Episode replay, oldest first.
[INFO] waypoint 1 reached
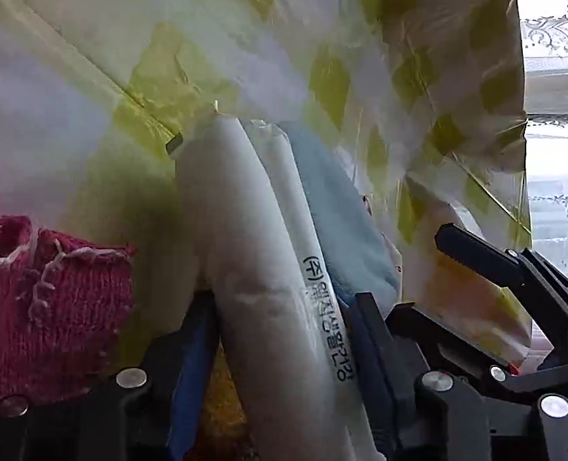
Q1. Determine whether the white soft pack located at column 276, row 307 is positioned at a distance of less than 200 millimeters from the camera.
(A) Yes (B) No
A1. A

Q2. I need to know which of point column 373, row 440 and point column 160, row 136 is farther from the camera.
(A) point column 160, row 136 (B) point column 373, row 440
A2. A

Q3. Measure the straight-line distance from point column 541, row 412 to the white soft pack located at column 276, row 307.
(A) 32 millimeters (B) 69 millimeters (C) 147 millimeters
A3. B

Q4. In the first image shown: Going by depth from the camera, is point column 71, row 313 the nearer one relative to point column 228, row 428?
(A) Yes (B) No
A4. A

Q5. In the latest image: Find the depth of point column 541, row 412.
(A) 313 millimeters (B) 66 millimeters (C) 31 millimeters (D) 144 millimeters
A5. B

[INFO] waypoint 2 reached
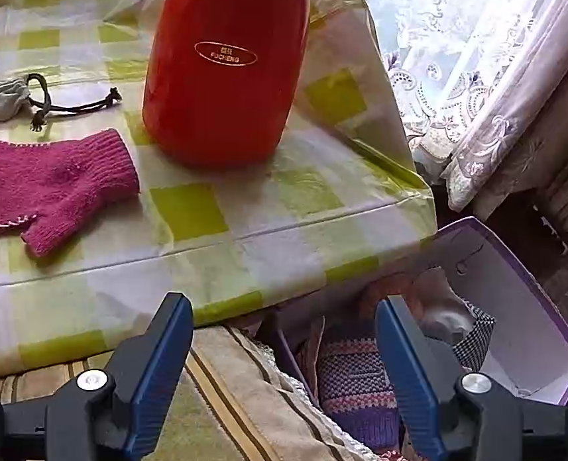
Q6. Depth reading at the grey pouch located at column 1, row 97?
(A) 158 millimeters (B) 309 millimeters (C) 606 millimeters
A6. B

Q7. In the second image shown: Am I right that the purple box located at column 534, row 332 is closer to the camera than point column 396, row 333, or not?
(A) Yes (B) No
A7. B

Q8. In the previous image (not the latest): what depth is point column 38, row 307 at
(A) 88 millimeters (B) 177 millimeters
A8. A

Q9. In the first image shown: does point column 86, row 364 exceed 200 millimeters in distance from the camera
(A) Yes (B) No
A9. B

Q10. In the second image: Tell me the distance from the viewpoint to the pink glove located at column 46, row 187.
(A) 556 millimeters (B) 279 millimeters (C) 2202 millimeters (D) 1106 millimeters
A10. B

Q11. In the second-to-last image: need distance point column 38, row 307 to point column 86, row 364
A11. 24 millimeters.

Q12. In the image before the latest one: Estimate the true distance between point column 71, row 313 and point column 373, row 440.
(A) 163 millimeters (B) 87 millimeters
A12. B

